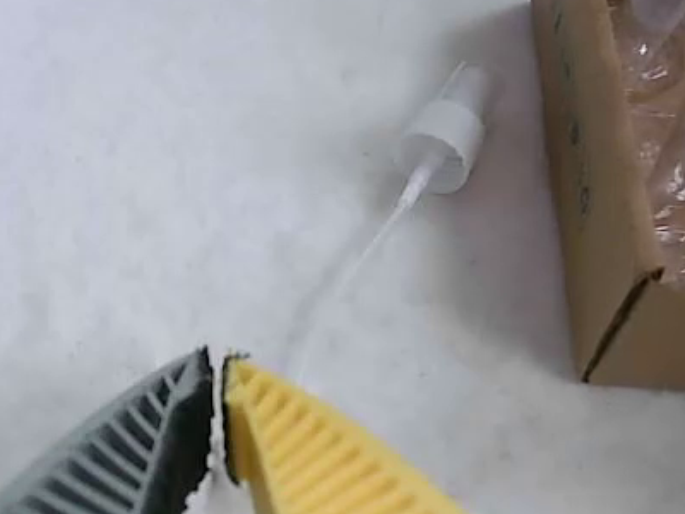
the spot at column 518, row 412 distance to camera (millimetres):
198
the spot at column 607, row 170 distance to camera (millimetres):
186
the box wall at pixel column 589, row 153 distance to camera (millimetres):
201
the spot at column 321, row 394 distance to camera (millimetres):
201
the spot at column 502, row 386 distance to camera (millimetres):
201
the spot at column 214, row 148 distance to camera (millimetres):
244
